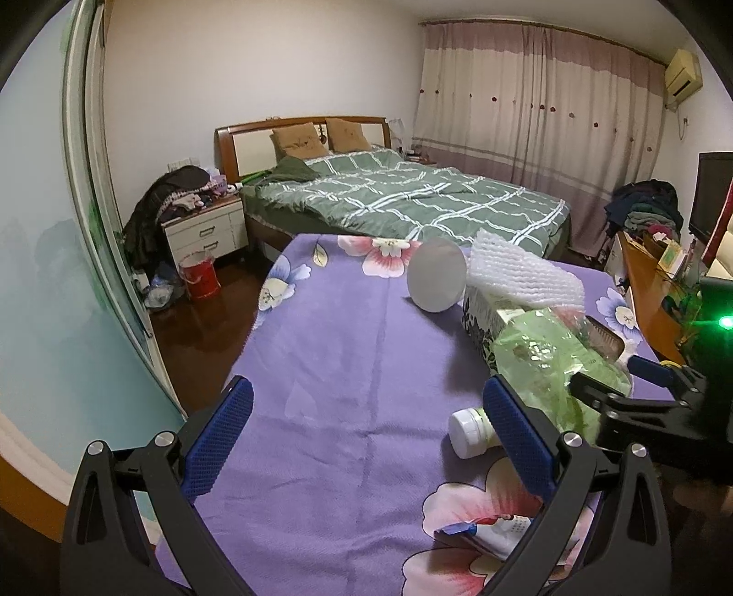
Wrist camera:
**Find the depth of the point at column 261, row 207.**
162 centimeters

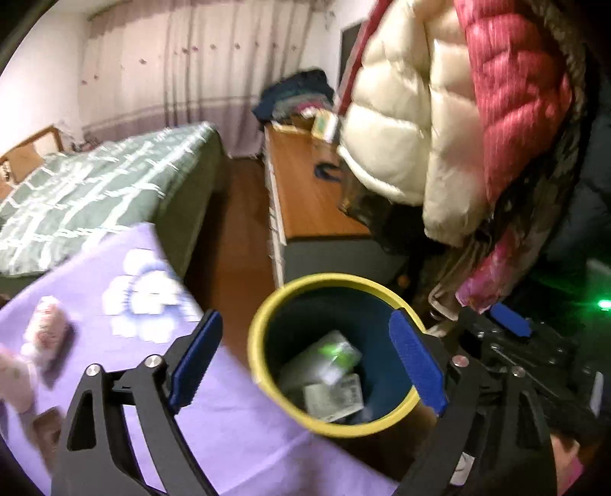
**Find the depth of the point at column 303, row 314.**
35 centimeters

